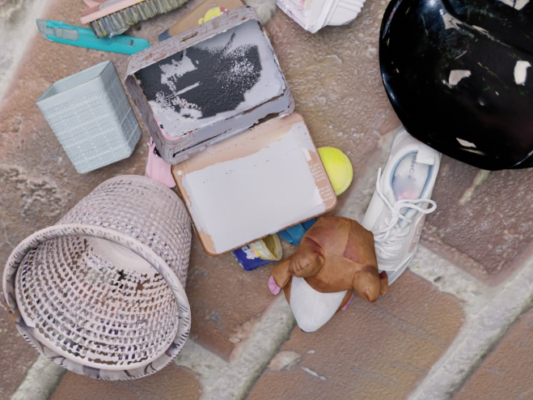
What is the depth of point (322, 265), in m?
0.872
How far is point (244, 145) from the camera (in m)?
0.845
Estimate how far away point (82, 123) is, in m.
0.902
